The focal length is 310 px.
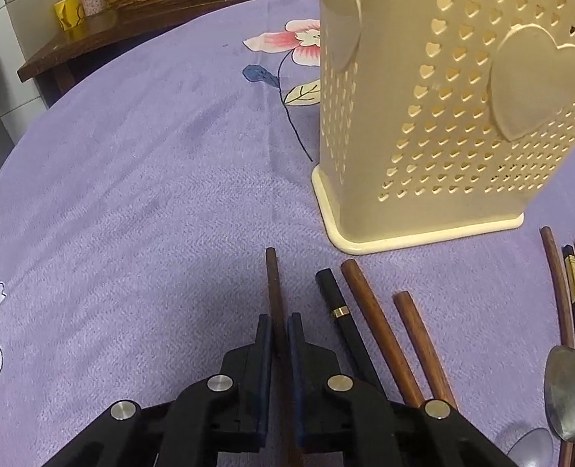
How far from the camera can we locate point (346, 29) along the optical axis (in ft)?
0.264

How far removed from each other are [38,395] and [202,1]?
70.6cm

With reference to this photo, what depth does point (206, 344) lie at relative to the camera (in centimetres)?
12.2

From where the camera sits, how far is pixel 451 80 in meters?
0.074

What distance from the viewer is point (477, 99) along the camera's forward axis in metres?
0.080

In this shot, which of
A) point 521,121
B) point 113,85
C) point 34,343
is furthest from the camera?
point 113,85

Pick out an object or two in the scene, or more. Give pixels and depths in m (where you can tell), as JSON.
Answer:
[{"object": "purple cloth", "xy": [136, 187], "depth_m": 0.174}, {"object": "cream holder", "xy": [458, 105], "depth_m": 0.082}, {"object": "black chopstick", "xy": [343, 320], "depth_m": 0.124}, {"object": "grey spoon", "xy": [529, 452]}, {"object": "steel spoon", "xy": [573, 391]}, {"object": "brown chopstick", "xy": [273, 281], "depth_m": 0.139}]

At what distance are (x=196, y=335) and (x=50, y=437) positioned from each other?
0.093m

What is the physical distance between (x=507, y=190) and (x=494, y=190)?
0.041ft

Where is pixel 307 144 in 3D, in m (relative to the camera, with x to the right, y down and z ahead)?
(0.013, -0.056, 0.193)

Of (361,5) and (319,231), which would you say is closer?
(361,5)

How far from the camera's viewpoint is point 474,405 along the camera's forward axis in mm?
103

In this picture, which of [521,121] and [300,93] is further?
[300,93]

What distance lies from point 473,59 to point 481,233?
4.49 inches

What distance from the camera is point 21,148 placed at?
0.214 m

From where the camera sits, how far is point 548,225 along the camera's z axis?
0.522 ft

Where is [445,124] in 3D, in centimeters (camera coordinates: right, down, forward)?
(5.2, -3.6, 8.9)

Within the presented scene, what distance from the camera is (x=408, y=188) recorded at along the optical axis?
0.389 feet
